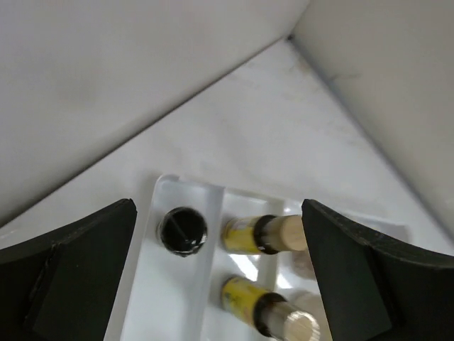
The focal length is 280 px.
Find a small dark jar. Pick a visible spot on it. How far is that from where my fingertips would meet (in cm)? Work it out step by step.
Where the fingertips would meet: pixel (218, 204), depth: about 14.9 cm
Small dark jar: pixel (182, 229), depth: about 24.7 cm
Ahead = object depth - fingertip depth = 24.7 - 14.9 = 9.8 cm
Right of the fingertips: about -3.5 cm
Down from the fingertips: about 3.3 cm
Distance = sqrt(ahead^2 + right^2 + down^2) = sqrt(9.8^2 + (-3.5)^2 + 3.3^2) = 10.9 cm
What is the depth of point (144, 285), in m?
0.311
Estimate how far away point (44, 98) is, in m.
0.192
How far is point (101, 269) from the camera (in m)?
0.111
